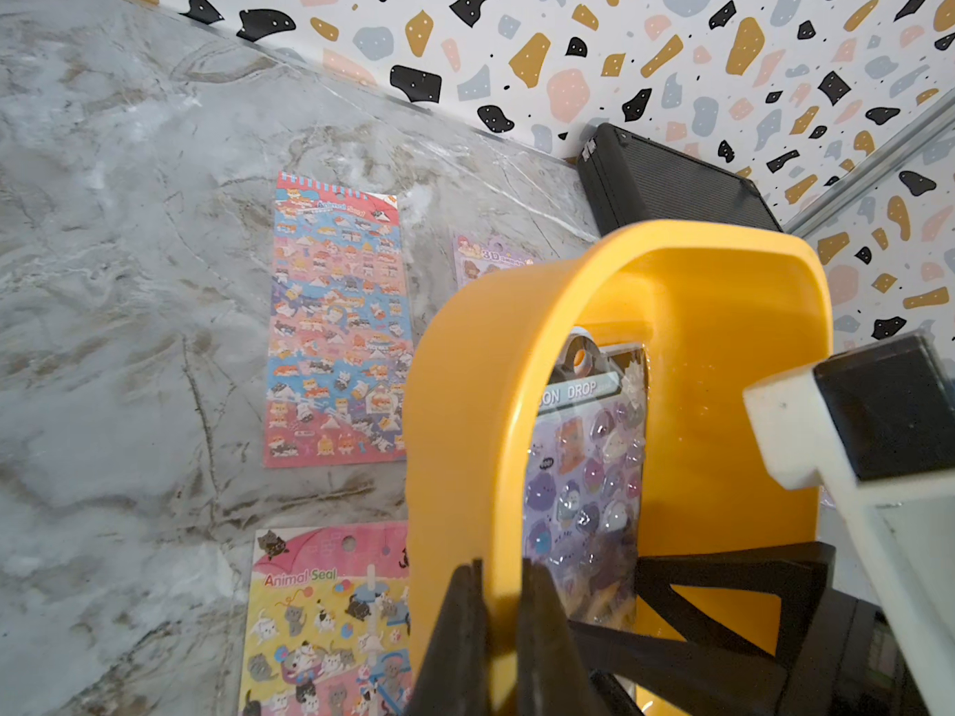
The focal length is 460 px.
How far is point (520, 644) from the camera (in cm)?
7.4
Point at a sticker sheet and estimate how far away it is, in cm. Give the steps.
Position in the image: (339, 328)
Edge pixels: (271, 319), (410, 325)
Span in the image = √((410 − 271)² + (325 − 319)²) = 139 px
Physical span ≈ 9.1 cm
Distance = focal length × physical span / span in the image = 460 × 9.1 / 139 = 30.1 cm
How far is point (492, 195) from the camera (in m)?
0.465
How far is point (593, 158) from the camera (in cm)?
54.2
